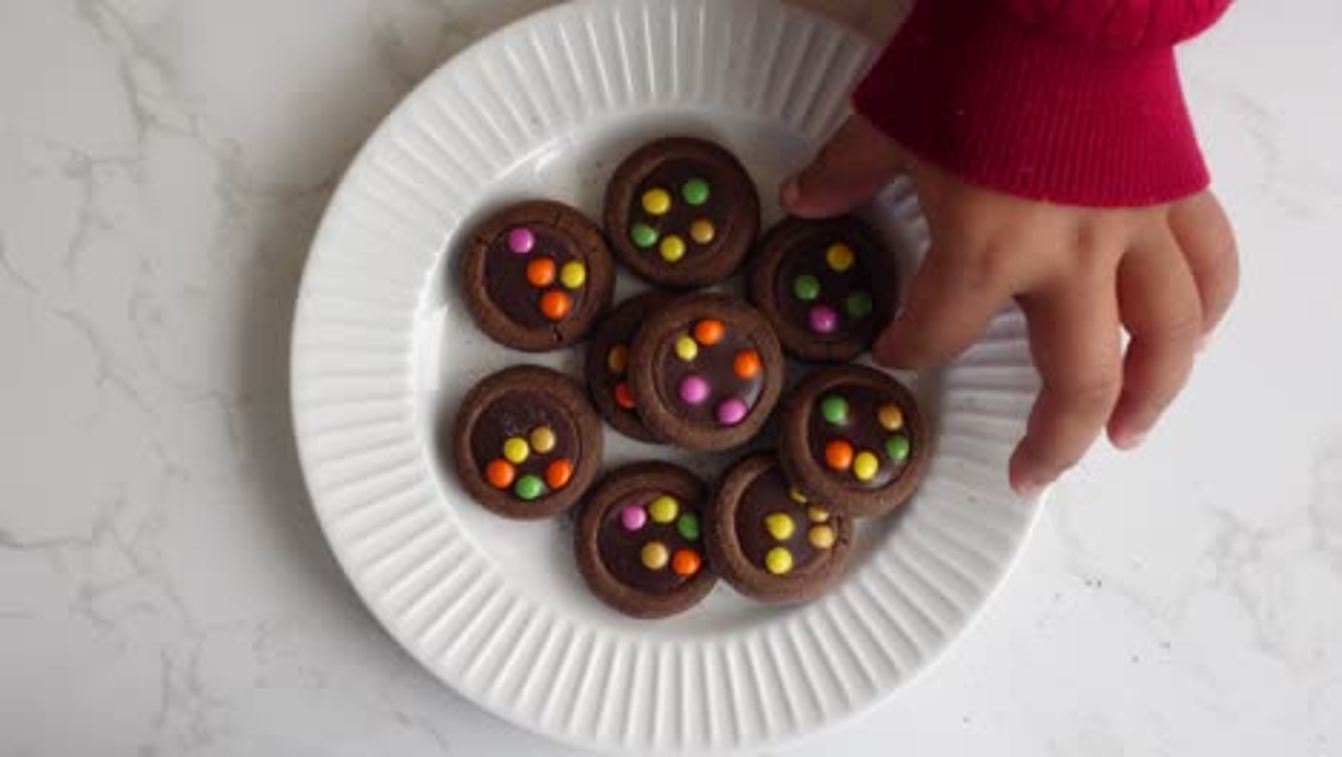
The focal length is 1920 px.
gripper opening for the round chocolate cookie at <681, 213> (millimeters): 45
